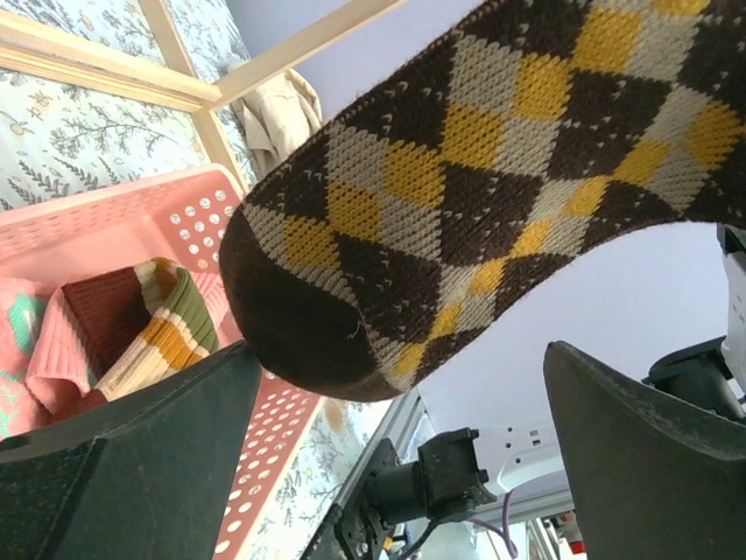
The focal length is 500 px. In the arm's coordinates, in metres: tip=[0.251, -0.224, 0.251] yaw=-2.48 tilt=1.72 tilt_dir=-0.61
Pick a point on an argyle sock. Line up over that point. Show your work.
Argyle sock: pixel (588, 121)
Where the gripper would land: left of the image
Offset right in the image ~ -0.046 m (measured parallel to the ground, though from here the point appears right of the landing spot)
Offset up in the image ~ -0.021 m
Image right, in the arm's axes = (cos(yaw), sin(yaw)) = (cos(-2.48), sin(-2.48)) = (-0.789, -0.614)
Image up, in the arm's axes = (-sin(yaw), cos(yaw)) = (0.614, -0.789)
Move = offset right * image right + offset up * image up = -0.046 * (-0.789, -0.614) + (-0.021) * (0.614, -0.789) = (0.023, 0.045) m
Target = tip + move = (0.251, -0.224) + (0.023, 0.045) = (0.274, -0.179) m
Length of the move = sqrt(0.023**2 + 0.045**2) = 0.051 m
Lined up already (within 0.02 m)? 0.051 >= 0.02, so no
